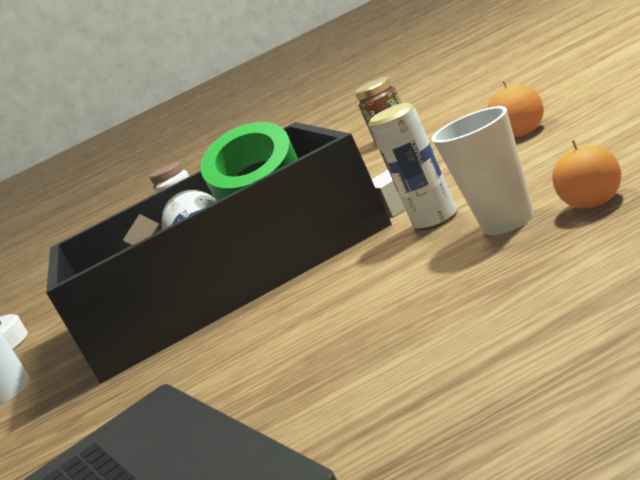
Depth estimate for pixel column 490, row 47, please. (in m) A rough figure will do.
Close to 1.8 m.
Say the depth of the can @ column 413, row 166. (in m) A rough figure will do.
0.9 m, roughly.
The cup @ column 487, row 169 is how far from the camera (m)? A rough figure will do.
I'd estimate 0.8 m.
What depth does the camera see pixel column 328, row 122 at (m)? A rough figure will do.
It's 1.8 m away.
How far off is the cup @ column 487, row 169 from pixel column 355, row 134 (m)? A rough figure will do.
They're about 0.8 m apart.
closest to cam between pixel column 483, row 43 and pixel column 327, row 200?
Pixel column 327, row 200 is in front.
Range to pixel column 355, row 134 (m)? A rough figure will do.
I'd estimate 1.6 m.
